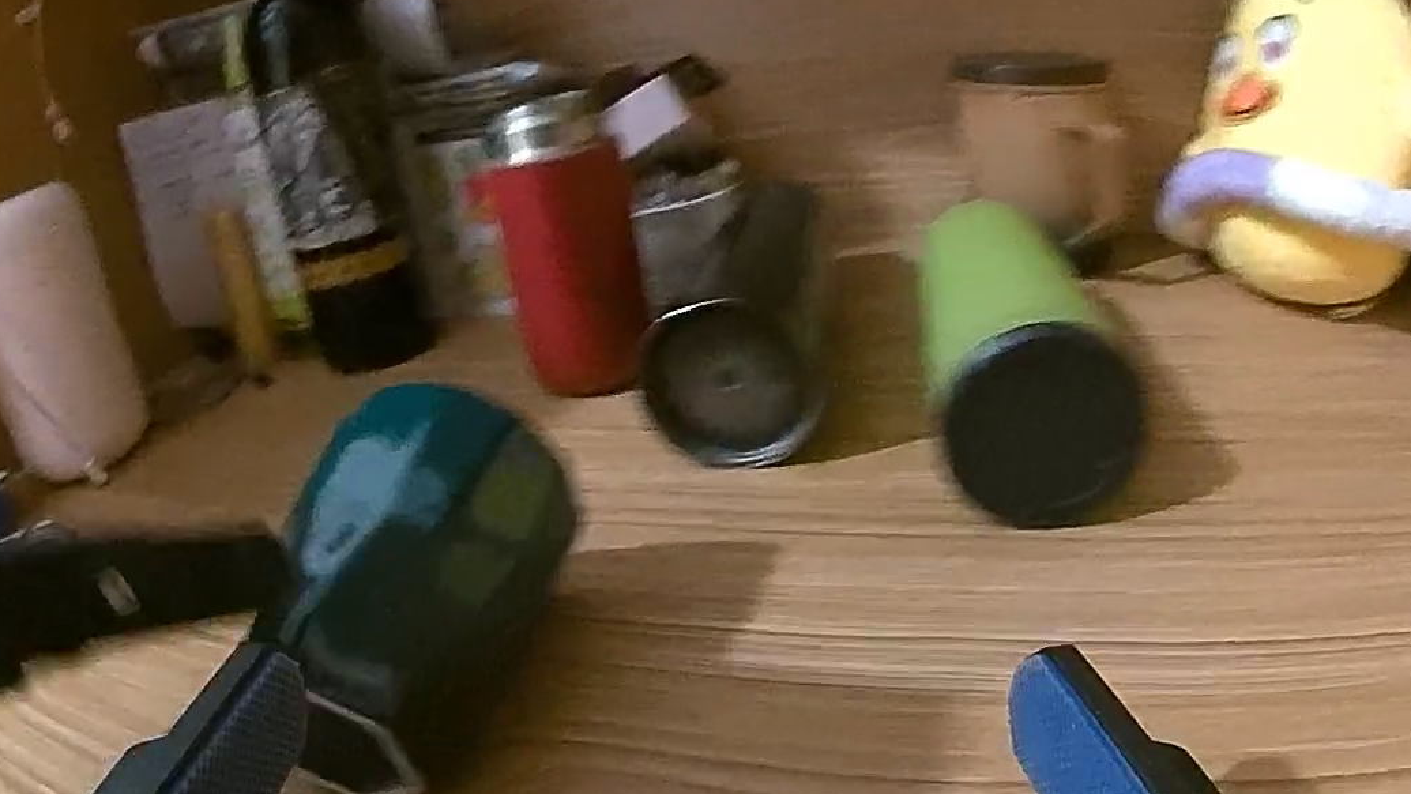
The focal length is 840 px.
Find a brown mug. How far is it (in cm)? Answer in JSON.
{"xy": [1035, 120], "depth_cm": 37.2}
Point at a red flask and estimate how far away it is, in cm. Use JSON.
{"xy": [550, 181], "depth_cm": 32.8}
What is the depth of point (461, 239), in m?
0.49
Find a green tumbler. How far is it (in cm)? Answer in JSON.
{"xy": [1035, 397], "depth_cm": 21.8}
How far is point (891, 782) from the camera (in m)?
0.17
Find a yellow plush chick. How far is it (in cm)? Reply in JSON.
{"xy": [1299, 176], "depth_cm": 27.2}
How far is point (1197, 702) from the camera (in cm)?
16.3
